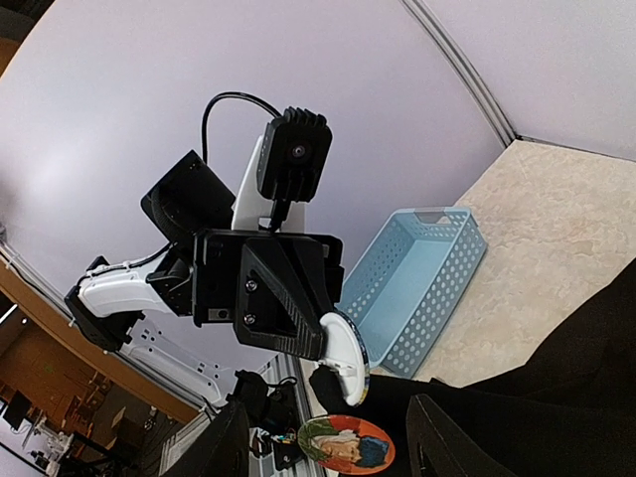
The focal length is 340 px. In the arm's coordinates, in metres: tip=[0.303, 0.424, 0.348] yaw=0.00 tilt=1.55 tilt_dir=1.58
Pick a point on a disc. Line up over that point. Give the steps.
Disc: at (348, 444)
Going straight down, the gripper lands: below the picture
Offset right in the picture ≈ -0.019 m
Offset up in the picture ≈ 0.013 m
Picture right, in the arm's axes = (cos(yaw), sin(yaw)) = (cos(0.00), sin(0.00)) = (1.000, 0.000)
Picture up, in the arm's axes = (-sin(yaw), cos(yaw)) = (0.000, 1.000)
Move = offset right * picture right + offset up * picture up = -0.019 * (1.000, 0.000) + 0.013 * (0.000, 1.000) = (-0.019, 0.013) m
Target = tip + move = (0.303, 0.424) + (-0.019, 0.013) = (0.284, 0.437) m
Length of the move = sqrt((-0.019)^2 + 0.013^2) = 0.023 m
Already lined up (within 0.02 m)? 0.023 >= 0.02, so no
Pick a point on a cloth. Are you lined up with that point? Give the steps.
Cloth: at (579, 399)
Going straight down, the gripper lands: below the picture
Offset right in the picture ≈ 0.102 m
Offset up in the picture ≈ 0.091 m
Picture right, in the arm's axes = (cos(yaw), sin(yaw)) = (cos(0.00), sin(0.00)) = (1.000, 0.000)
Picture up, in the arm's axes = (-sin(yaw), cos(yaw)) = (0.000, 1.000)
Move = offset right * picture right + offset up * picture up = 0.102 * (1.000, 0.000) + 0.091 * (0.000, 1.000) = (0.102, 0.091) m
Target = tip + move = (0.303, 0.424) + (0.102, 0.091) = (0.405, 0.515) m
Length of the move = sqrt(0.102^2 + 0.091^2) = 0.137 m
Lined up (within 0.02 m)? 0.137 >= 0.02, so no
